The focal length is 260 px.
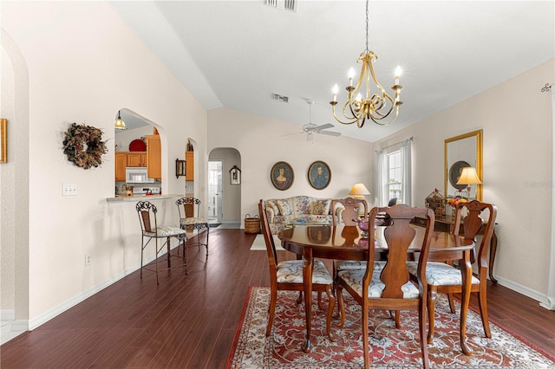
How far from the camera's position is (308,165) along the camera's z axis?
763 centimetres

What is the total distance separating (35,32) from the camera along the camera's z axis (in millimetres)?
2299

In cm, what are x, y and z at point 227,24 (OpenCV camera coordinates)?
(-64, -207, 341)

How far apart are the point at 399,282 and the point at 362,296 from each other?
260 mm

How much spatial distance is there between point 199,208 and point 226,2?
203 inches

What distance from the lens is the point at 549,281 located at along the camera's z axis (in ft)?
8.51

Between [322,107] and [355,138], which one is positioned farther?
[355,138]

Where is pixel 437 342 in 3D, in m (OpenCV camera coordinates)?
(1.25, 1.23, 2.06)

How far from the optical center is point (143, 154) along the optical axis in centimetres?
727

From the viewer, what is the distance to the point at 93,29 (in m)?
3.01

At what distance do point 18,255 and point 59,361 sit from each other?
1.05 metres

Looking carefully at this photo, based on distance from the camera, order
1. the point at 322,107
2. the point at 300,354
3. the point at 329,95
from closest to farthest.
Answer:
the point at 300,354 < the point at 329,95 < the point at 322,107

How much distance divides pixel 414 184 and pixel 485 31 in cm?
317

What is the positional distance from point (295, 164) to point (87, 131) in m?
5.46

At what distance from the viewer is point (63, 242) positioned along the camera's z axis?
2613 mm

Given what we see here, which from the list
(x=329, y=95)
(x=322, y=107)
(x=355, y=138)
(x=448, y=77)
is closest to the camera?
(x=448, y=77)

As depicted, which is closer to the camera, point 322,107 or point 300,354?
point 300,354

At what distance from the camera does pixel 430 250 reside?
6.03 feet

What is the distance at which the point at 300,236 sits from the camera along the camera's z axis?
93.0 inches

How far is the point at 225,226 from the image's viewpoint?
325 inches

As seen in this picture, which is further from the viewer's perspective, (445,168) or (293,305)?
(445,168)

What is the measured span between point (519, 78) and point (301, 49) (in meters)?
2.59

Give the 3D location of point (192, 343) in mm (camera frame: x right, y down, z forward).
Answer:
(-663, 1236, 2051)
